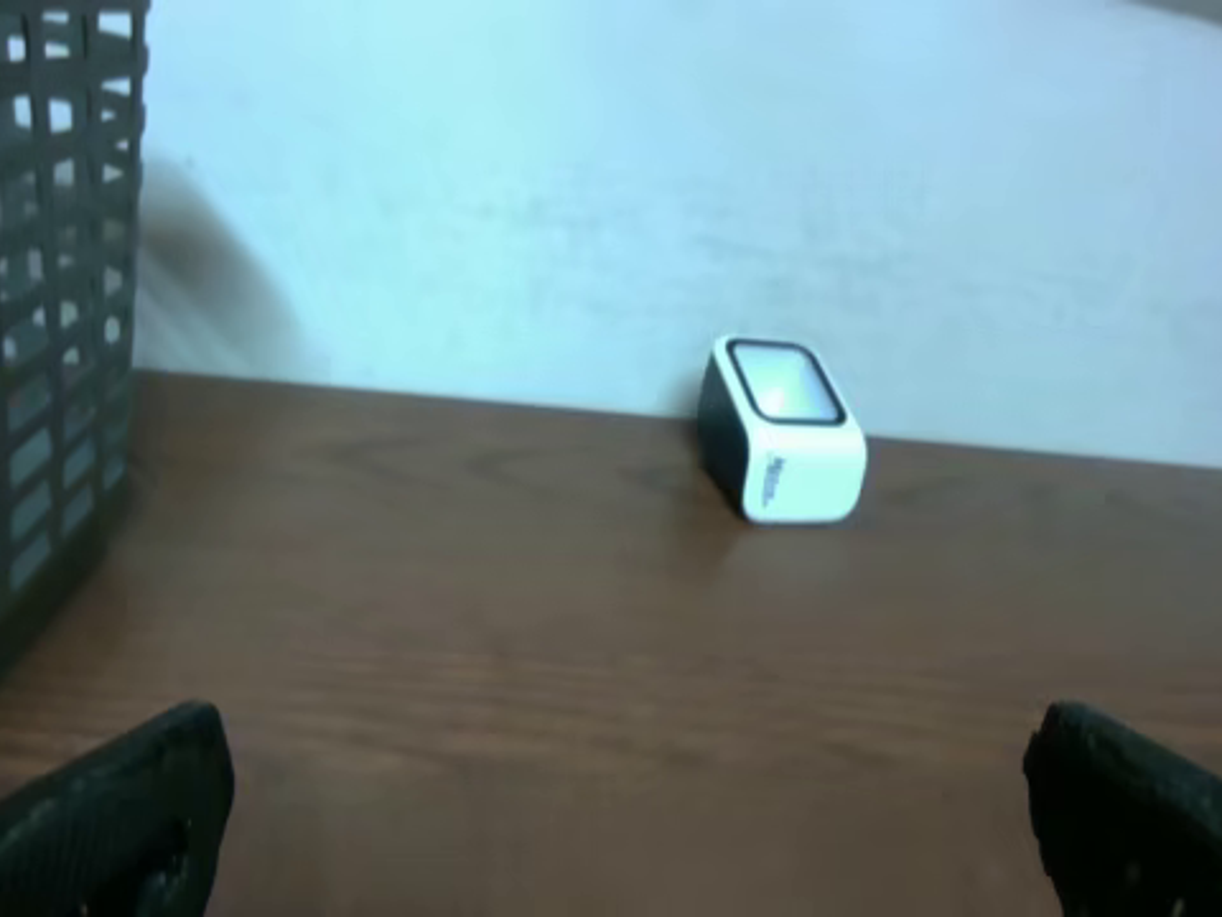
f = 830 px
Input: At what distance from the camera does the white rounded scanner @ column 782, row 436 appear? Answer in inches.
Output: That's 20.4 in.
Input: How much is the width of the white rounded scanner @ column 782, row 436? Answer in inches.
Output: I'd say 4.4 in.
